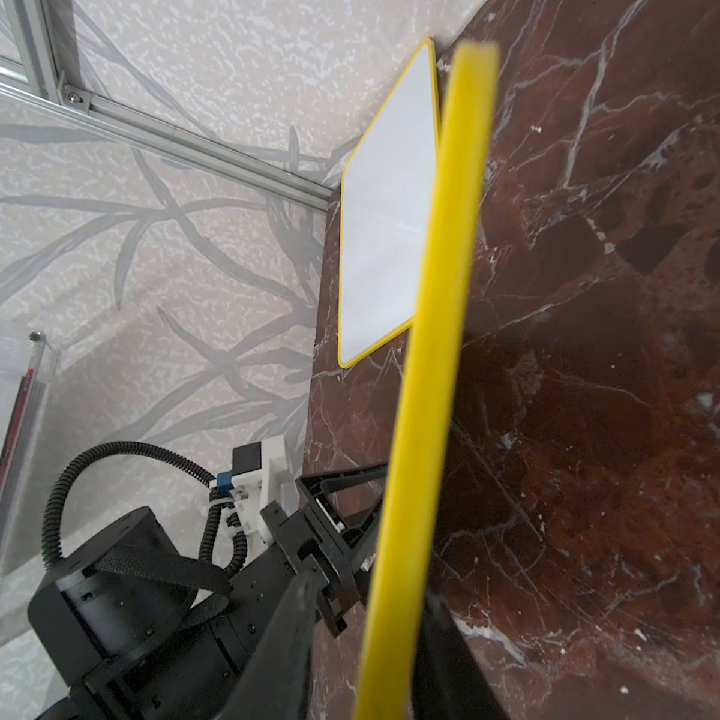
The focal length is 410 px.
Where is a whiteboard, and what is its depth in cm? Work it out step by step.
Location: (389, 176)
Edge pixels: (363, 356), (402, 73)
Span in pixels = √((402 − 363)² + (356 − 73)²) = 286 px
Actual span ≈ 31.2 cm
Depth = focal length × actual span / span in pixels = 410 × 31.2 / 286 = 44.7 cm
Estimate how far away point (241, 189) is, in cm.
65.6
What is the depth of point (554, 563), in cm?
22.3
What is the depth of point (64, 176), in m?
0.548
